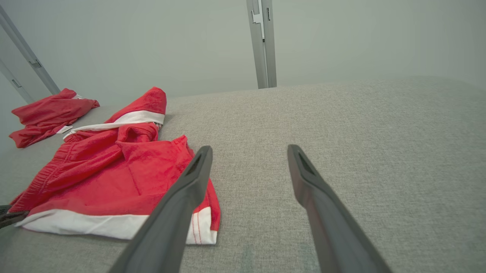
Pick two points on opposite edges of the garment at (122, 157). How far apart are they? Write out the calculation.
Physical size ≈ 22.5 cm
Edge pixels: (60, 233), (165, 107)
Apparent size = √((165 - 60)² + (233 - 107)²) = 164 px
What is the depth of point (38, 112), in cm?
40.1
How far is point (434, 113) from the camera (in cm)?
25.9
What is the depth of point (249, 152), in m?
0.245
